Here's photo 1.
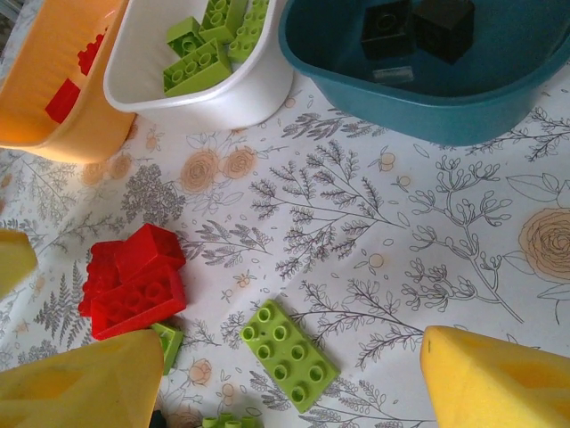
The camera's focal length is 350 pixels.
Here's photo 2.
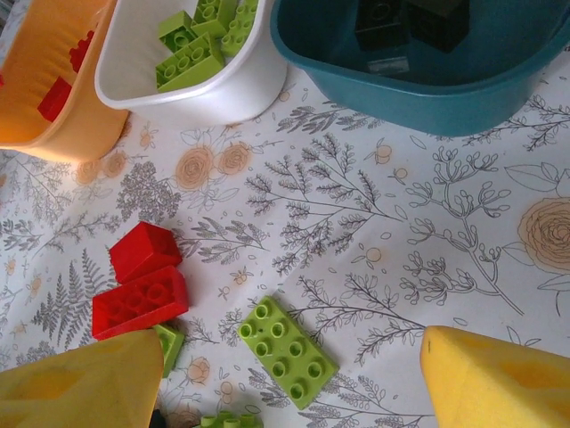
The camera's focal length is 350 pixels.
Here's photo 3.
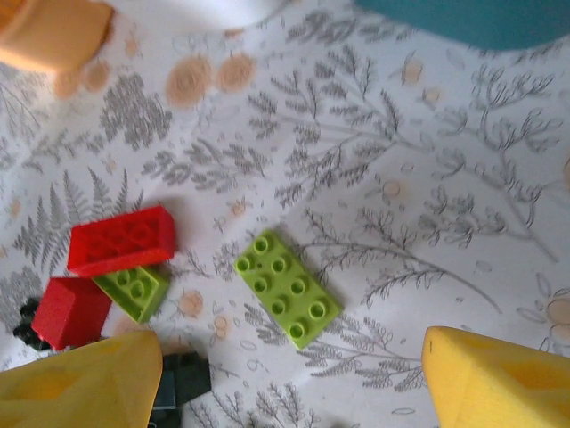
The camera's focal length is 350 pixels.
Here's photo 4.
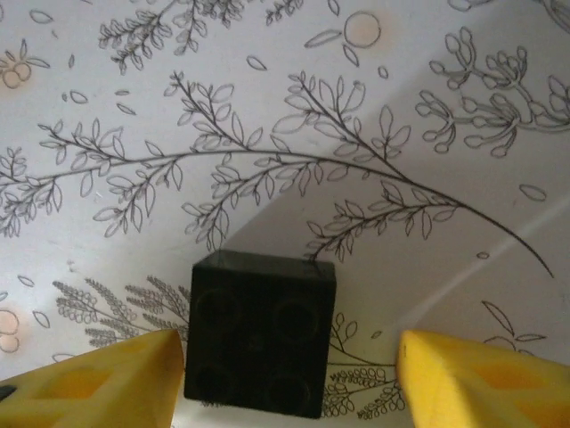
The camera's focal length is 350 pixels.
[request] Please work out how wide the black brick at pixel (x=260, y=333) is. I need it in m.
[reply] 0.032 metres
